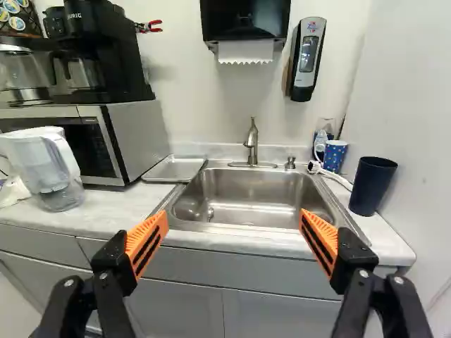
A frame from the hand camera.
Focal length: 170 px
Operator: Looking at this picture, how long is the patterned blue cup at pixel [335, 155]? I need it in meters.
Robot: 0.139 m
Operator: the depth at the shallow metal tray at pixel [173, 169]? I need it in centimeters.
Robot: 83.5 cm
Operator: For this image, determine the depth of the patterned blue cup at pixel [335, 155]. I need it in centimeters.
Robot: 73.2 cm
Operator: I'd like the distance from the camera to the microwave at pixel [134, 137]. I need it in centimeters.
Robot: 67.6 cm
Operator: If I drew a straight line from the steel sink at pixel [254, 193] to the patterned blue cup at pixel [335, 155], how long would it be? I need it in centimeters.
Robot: 41.3 cm
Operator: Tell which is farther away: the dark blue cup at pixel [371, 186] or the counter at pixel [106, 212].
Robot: the counter
